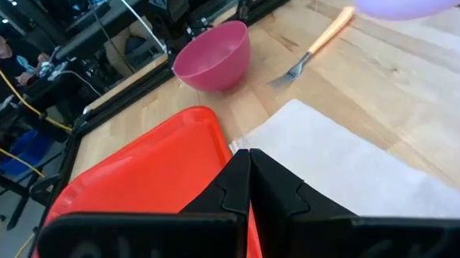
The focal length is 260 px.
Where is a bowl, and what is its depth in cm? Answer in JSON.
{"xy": [208, 54], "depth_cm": 51.9}
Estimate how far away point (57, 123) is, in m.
2.331
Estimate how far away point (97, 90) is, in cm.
203.2
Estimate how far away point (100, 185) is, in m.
0.477
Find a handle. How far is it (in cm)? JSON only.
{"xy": [346, 14], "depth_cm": 43.4}
